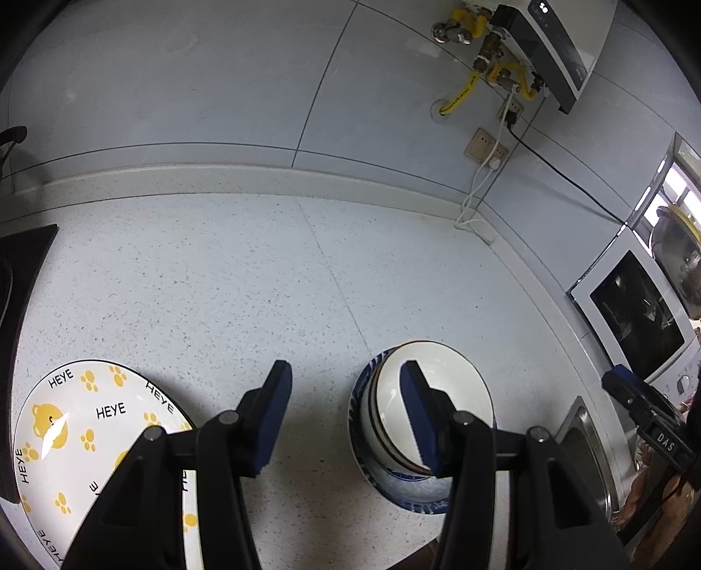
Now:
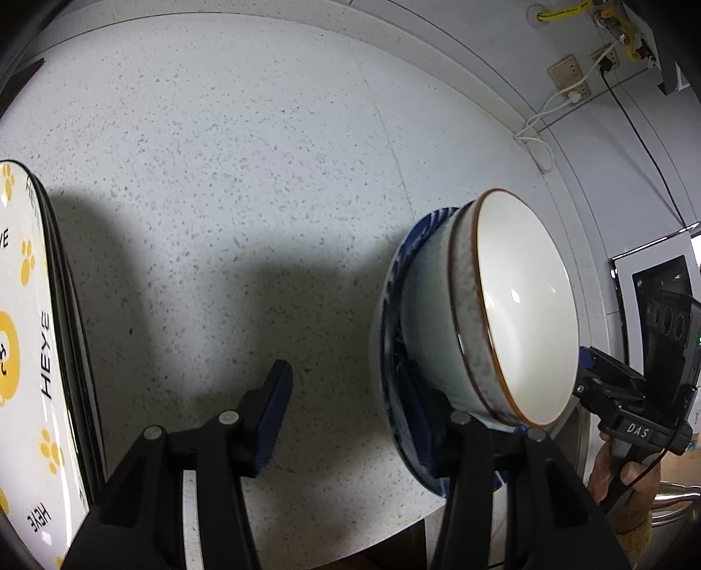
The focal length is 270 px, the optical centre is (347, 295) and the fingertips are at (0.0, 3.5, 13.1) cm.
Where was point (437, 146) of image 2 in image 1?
[382, 284]
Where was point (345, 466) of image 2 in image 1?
[357, 511]
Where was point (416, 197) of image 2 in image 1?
[370, 337]
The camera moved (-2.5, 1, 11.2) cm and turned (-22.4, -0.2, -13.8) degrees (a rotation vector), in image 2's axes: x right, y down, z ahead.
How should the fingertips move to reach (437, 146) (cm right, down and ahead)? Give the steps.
In image 1: (382, 284)
Lens distortion: too large to triangulate
Depth by eye ≈ 24.7 cm
Right of the camera ≈ 9.7 cm
Down from the camera ≈ -16.1 cm
Offset = (right, down, depth) - fingertips = (9.7, -16.1, 24.7) - (0.0, 3.5, 13.1) = (9.7, -19.6, 11.6) cm
Would the fingertips close on that exact spot? no
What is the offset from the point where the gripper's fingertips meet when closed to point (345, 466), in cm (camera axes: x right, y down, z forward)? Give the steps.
In image 1: (357, 511)
Lens distortion: too large to triangulate
Depth by eye ≈ 12.5 cm
Right of the camera ≈ -0.1 cm
Down from the camera ≈ 9.3 cm
Offset = (right, down, depth) - fingertips = (-0.1, 9.3, 12.5) - (0.0, 3.5, 13.1) = (-0.1, 5.8, -0.6) cm
Would the fingertips close on that exact spot? no
